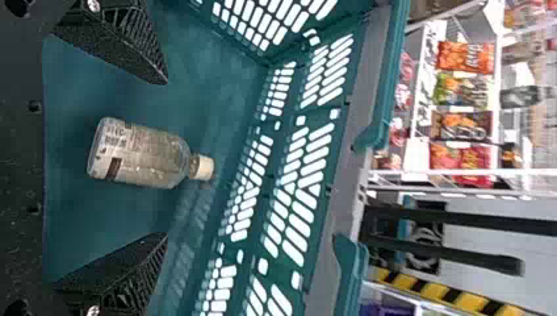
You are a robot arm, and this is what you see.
| basket (x, y) | x=72, y=217 |
| beige-capped bottle pixel | x=141, y=154 |
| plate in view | Nope |
| the spot at x=101, y=71 camera range | 33.1 centimeters |
